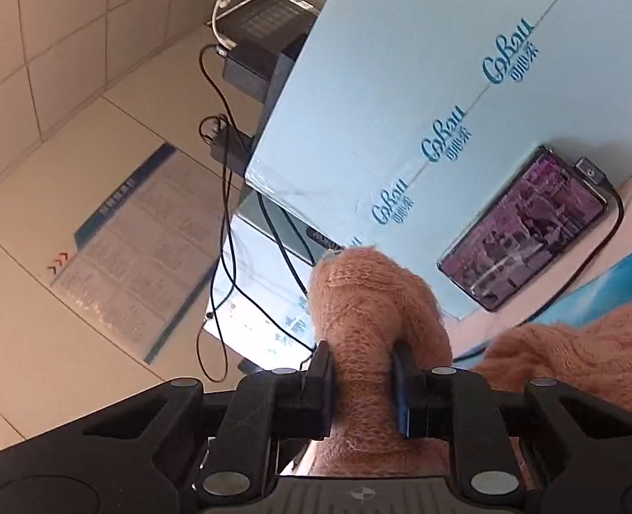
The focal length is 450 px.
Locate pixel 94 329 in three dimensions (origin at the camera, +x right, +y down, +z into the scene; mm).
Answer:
(-1137, 372, 2122)

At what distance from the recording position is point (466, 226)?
1.193ft

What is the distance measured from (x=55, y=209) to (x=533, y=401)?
2.696m

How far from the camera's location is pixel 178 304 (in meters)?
2.422

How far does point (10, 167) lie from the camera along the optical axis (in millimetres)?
2221

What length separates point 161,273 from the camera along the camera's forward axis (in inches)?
96.44

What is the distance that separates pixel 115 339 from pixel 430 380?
7.707 ft

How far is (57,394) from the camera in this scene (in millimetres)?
1878

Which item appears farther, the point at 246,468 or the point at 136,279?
the point at 136,279

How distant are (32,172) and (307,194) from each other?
254.9 centimetres

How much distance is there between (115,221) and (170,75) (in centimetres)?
134.8

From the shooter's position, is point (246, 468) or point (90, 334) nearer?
point (246, 468)

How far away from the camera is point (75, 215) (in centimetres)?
233.0

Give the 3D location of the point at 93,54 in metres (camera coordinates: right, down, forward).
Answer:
(-1.490, -1.297, 2.535)

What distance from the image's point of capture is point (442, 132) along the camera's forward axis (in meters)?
0.335

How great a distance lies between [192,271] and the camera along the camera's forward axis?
2553 millimetres

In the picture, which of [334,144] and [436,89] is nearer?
[436,89]

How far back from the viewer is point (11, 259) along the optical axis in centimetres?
202.9

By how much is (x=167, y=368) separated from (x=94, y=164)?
4.260 feet

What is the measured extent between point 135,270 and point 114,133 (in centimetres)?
96.7

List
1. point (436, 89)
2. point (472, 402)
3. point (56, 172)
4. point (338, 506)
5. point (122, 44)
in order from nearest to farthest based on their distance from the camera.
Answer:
point (338, 506) < point (472, 402) < point (436, 89) < point (56, 172) < point (122, 44)

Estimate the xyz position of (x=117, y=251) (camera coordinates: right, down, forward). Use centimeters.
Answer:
(-111.1, -2.6, 237.7)

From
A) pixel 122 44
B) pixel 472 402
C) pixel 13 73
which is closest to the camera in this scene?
pixel 472 402
